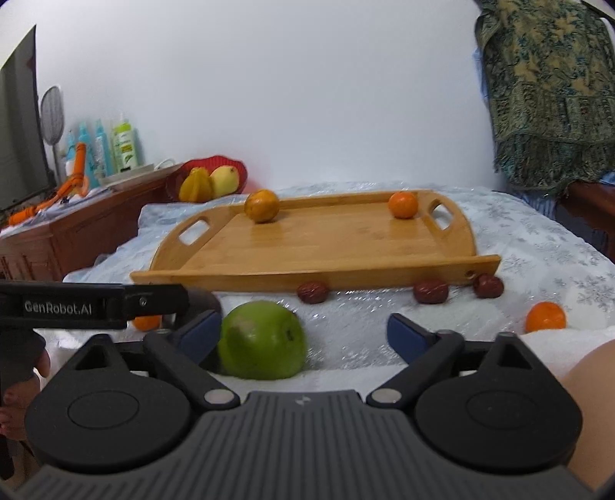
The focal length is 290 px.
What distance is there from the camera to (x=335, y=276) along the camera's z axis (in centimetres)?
24.5

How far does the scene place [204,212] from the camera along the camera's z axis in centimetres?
44.2

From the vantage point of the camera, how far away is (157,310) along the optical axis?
0.513ft

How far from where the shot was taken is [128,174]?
0.616m

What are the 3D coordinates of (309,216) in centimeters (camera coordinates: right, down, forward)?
(0.7, -4.6, 44.5)

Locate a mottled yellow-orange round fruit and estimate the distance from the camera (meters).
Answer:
(261, 206), 0.420 meters

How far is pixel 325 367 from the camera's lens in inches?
7.42

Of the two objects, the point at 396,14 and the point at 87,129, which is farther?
the point at 87,129

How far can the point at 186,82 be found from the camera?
75.6 centimetres

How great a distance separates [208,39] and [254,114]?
0.316 meters

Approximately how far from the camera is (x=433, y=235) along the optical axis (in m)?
0.318

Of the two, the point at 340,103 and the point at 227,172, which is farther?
the point at 340,103

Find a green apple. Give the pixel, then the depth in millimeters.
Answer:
(261, 340), 162 millimeters

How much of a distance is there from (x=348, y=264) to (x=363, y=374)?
101mm

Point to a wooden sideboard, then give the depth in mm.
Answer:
[77,223], 431 mm

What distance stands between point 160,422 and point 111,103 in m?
1.207

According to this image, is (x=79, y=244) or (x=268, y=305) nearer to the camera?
(x=268, y=305)

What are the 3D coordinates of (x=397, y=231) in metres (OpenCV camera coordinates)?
(0.116, -0.018, 0.348)

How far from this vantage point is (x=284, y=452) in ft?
0.134

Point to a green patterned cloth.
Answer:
(550, 89)

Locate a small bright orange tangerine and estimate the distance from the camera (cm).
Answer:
(403,205), 37.2 cm

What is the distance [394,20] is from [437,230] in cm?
67.5
